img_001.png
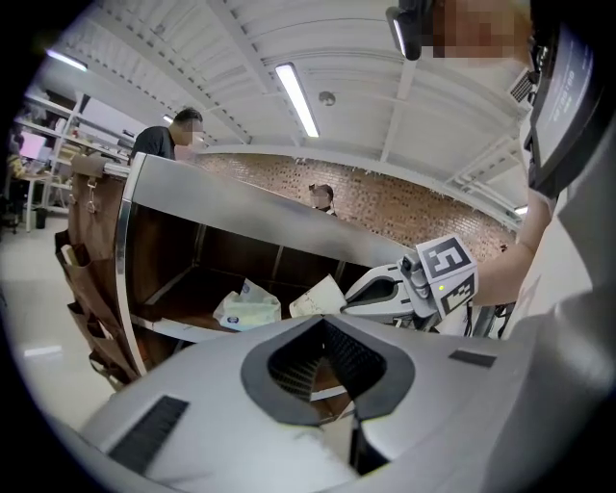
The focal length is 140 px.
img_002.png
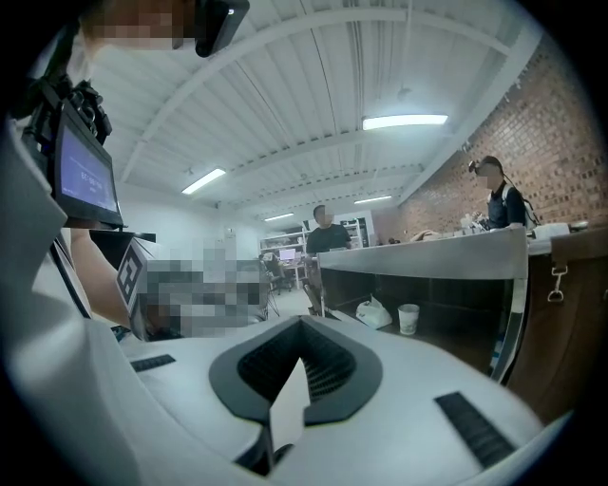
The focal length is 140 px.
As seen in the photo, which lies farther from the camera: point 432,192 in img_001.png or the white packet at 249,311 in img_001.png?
Point 432,192 in img_001.png.
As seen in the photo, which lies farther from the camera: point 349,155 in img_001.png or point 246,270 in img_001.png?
Point 349,155 in img_001.png.
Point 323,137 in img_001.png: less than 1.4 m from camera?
No.
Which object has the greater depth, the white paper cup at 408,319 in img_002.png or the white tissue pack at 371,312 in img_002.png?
The white tissue pack.
